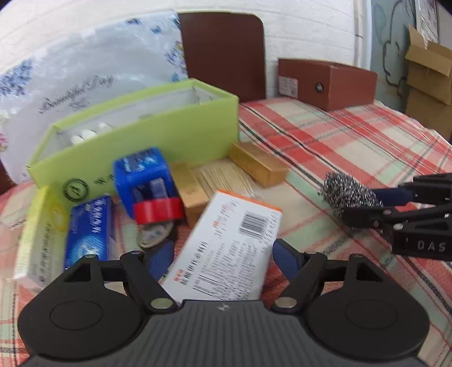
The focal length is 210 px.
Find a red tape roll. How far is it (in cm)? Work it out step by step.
Pixel: (156, 211)
Endpoints: (157, 198), (160, 221)
Apparent size = sqrt((160 - 157)**2 + (221 - 198)**2) = 23 px
Physical size ~ 2.1 cm
Distance from the camera = focal length * physical size / apparent size = 210 * 2.1 / 23 = 19.2 cm
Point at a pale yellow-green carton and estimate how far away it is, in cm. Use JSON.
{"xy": [190, 119], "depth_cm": 23.8}
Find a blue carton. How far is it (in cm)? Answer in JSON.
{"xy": [90, 224], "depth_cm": 19.1}
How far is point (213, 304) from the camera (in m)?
0.060
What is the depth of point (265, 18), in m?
0.403
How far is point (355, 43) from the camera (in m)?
0.556
